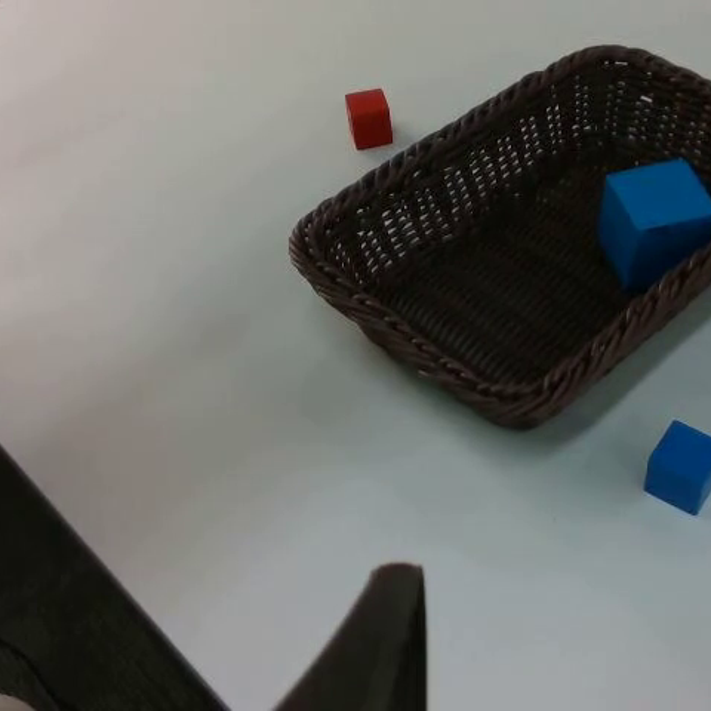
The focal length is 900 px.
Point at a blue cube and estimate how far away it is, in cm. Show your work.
Location: (659, 215)
Endpoints: (604, 246), (701, 184)
Size in pixels = √((701 − 604)² + (246 − 184)²) = 115 px
Physical size ≈ 6.7 cm
Distance from the camera = focal length × physical size ÷ size in pixels = 900 × 6.7 ÷ 115 = 52.4 cm
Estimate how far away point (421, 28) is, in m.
0.788
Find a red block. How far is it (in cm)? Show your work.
Location: (369, 117)
Endpoints: (349, 122), (388, 115)
Size in pixels = √((388 − 349)² + (122 − 115)²) = 40 px
Physical size ≈ 2.9 cm
Distance from the camera = focal length × physical size ÷ size in pixels = 900 × 2.9 ÷ 40 = 65.2 cm
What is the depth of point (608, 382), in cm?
51.6
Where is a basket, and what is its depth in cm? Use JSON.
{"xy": [458, 252], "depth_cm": 57.7}
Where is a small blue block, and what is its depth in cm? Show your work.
Location: (686, 459)
Endpoints: (667, 501), (701, 433)
Size in pixels = √((701 − 667)² + (501 − 433)²) = 76 px
Physical size ≈ 3.9 cm
Distance from the camera = focal length × physical size ÷ size in pixels = 900 × 3.9 ÷ 76 = 46.2 cm
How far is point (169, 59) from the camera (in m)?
0.765
